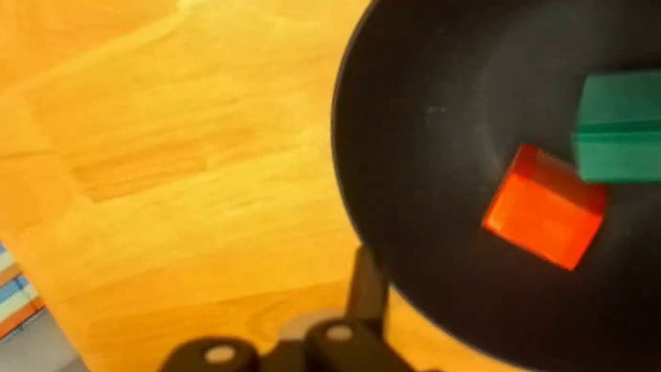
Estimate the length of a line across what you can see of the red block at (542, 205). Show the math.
Actual size ~ 4.2 cm
Edges: (502, 184), (595, 234)
Size in the image = sqrt((595 - 502)**2 + (234 - 184)**2) = 106 px
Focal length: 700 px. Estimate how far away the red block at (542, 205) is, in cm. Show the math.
Distance from the camera = focal length * actual size / size in the image = 700 * 4.2 / 106 = 27.7 cm
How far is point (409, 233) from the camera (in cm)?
29.0
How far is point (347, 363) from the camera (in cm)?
11.1
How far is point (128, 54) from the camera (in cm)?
36.8
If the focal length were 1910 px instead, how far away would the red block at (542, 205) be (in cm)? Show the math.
Distance from the camera = focal length * actual size / size in the image = 1910 * 4.2 / 106 = 75.7 cm
